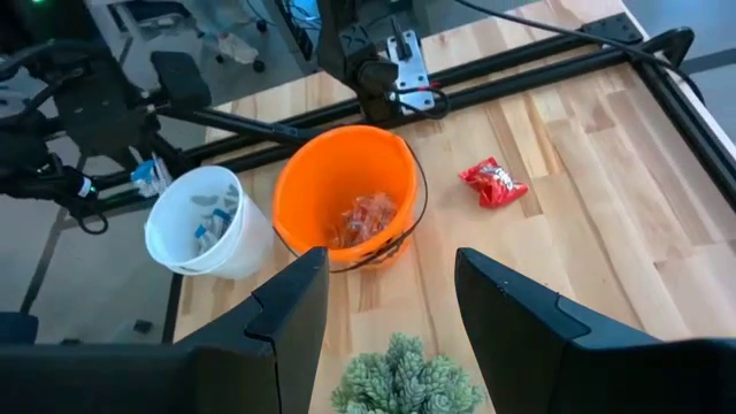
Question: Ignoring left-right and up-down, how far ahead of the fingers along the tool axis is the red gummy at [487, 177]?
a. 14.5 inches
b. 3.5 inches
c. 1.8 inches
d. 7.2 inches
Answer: a.

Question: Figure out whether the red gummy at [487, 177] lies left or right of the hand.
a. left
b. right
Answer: b.

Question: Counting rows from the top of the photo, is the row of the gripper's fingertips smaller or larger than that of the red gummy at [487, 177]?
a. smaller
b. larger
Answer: b.

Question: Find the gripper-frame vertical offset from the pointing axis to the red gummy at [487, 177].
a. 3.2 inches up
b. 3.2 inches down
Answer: b.

